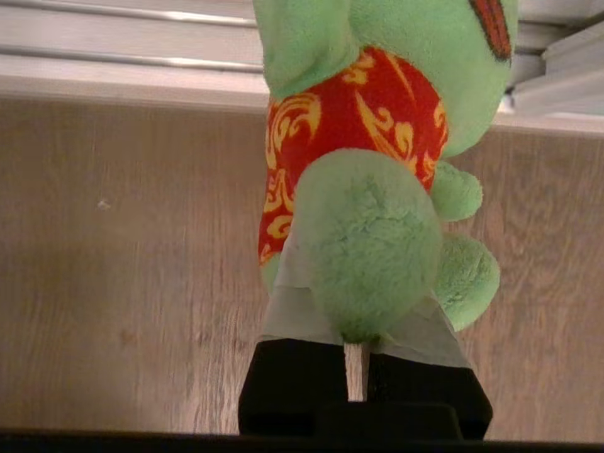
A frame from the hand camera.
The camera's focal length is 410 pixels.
Do you think the spot at 588,362 or the spot at 0,146 is closer to the camera? The spot at 0,146
I need to know: is the spot at 409,77 over 20 centimetres from the camera? No
the camera and the spot at 437,54 more than 30 centimetres apart? No
Am I right that the spot at 187,267 is closer to the camera than the spot at 51,61, or not? No
Depth of the spot at 586,370 from the viewer? A rough figure will do. Say it as you would aloud. Fifty-seven centimetres
If you measured straight from the spot at 409,77 to the spot at 51,61 with a ruler, what would you get? A rough figure will do. Say it as you would aloud. Thirty-eight centimetres
